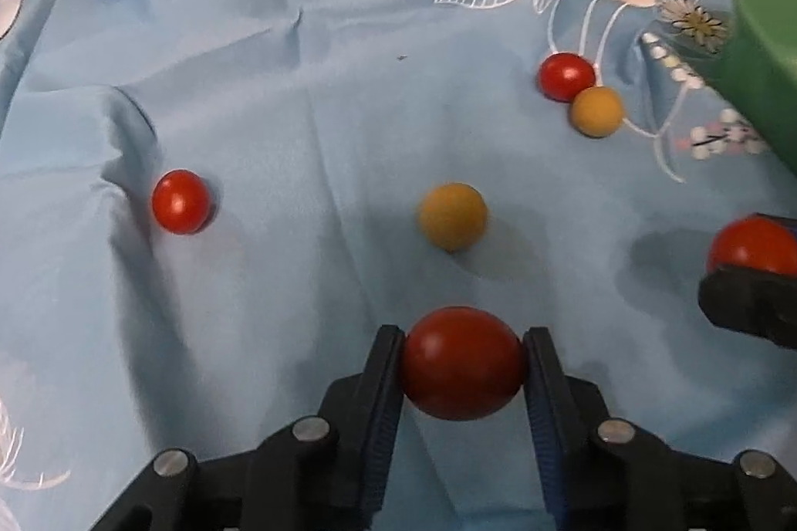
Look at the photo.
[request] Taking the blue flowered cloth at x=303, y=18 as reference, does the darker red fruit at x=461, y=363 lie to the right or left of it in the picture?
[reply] Right
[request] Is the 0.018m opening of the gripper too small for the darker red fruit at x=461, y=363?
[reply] Yes
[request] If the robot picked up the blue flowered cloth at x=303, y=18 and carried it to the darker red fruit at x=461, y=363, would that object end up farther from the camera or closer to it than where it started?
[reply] Closer
